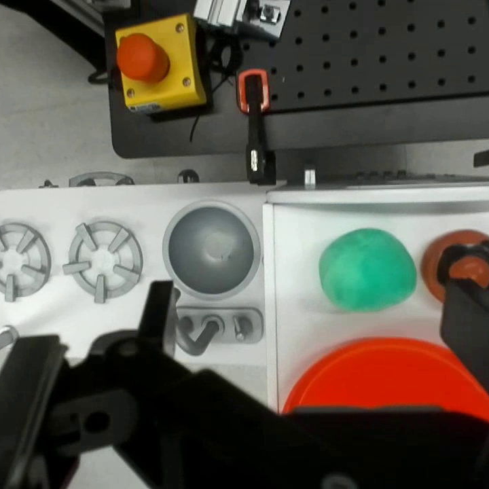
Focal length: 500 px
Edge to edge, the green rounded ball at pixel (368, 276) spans 2.6 inches.
